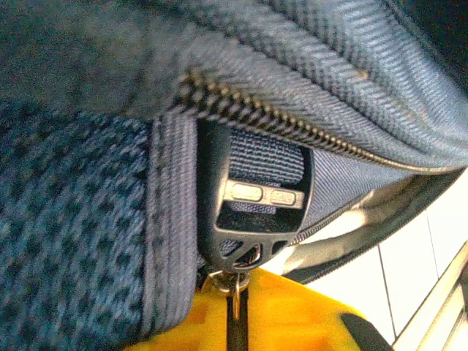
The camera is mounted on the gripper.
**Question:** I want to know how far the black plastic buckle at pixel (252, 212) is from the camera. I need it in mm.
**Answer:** 75 mm

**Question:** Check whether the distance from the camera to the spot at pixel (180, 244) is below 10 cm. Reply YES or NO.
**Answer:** YES

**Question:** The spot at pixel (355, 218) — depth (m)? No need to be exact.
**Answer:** 0.17 m

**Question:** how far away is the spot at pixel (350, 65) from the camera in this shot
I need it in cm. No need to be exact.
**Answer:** 7 cm

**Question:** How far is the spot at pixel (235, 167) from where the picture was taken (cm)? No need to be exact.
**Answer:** 7 cm

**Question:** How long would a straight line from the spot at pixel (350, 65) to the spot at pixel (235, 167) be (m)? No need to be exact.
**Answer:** 0.04 m

